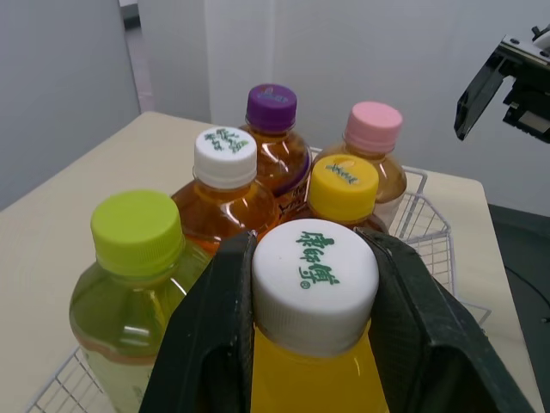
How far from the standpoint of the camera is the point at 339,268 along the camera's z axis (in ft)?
0.27

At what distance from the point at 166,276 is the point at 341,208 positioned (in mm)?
75

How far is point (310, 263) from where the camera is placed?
0.08 m

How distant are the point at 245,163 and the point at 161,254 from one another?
0.06m

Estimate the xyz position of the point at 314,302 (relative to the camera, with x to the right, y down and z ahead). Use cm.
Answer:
(0.8, 2.0, 7.3)

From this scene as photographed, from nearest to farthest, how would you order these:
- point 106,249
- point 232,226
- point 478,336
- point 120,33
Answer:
point 478,336
point 106,249
point 232,226
point 120,33

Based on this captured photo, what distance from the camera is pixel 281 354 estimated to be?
0.307 ft

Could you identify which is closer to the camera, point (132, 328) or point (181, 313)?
point (181, 313)

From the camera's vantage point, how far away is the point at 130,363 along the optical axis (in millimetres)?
137

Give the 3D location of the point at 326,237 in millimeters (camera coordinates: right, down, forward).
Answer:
(13, 8, 90)

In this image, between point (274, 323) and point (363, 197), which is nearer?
point (274, 323)

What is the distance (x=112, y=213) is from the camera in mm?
126

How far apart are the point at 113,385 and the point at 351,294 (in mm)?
135

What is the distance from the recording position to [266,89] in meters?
0.19

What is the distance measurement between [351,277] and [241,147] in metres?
0.10

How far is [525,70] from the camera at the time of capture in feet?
0.62

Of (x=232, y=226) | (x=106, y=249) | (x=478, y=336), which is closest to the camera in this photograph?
(x=478, y=336)

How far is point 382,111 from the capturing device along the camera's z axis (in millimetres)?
198

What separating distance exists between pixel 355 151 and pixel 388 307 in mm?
149

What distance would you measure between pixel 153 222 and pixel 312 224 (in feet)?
0.21

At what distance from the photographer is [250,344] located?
0.07 metres

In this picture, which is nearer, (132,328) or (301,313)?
(301,313)

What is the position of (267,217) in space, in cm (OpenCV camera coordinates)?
(-0.4, 0.5, 18.3)
